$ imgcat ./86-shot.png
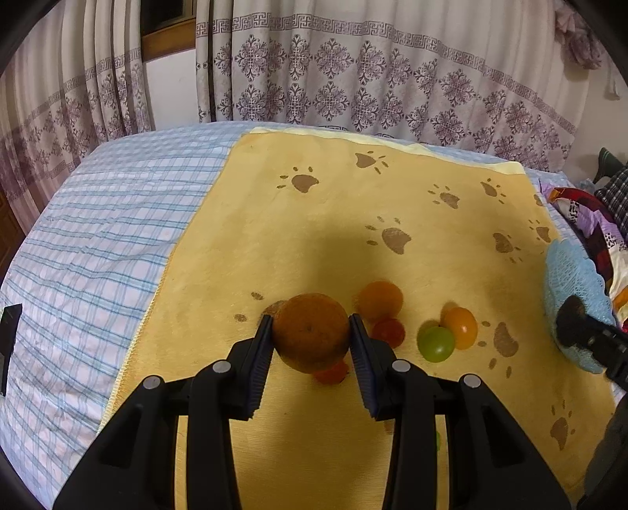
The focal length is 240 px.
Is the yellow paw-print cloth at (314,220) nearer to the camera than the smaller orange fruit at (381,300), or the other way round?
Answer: the smaller orange fruit
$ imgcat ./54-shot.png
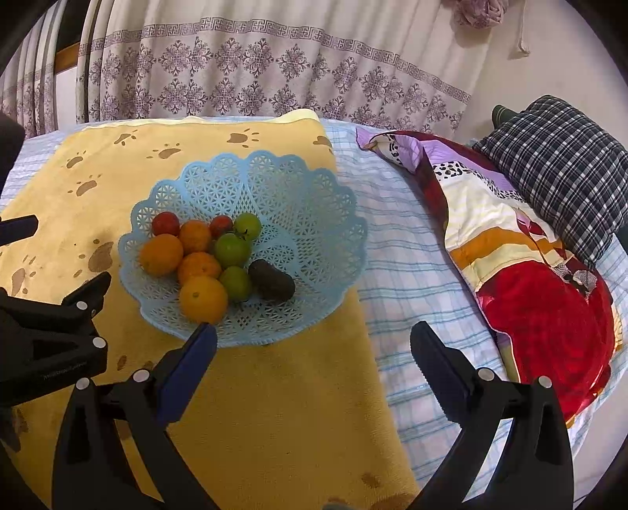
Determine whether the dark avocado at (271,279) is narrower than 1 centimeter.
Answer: no
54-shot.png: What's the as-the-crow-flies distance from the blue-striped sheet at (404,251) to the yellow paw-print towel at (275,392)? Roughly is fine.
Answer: roughly 21 centimeters
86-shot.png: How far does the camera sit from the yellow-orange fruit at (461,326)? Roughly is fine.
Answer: roughly 19 centimeters
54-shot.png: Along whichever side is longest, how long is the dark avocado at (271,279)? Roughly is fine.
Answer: roughly 4 centimeters
